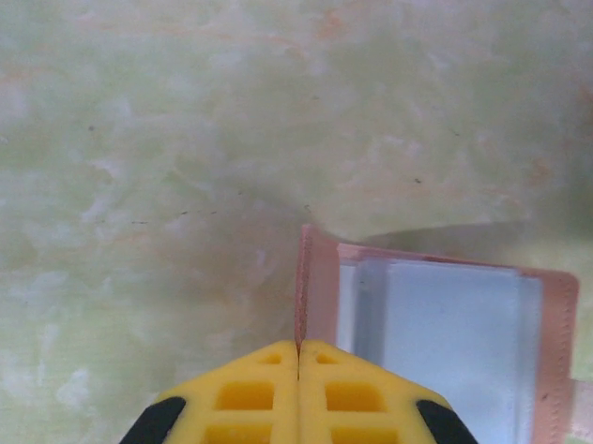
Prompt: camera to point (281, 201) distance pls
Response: Estimated at 0.154 meters.

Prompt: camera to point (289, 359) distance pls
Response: Estimated at 0.079 meters.

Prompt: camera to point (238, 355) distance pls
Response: Estimated at 0.149 meters.

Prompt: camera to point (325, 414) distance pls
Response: Estimated at 0.058 meters.

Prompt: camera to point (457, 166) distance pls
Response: Estimated at 0.171 meters.

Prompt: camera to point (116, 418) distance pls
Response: Estimated at 0.139 meters.

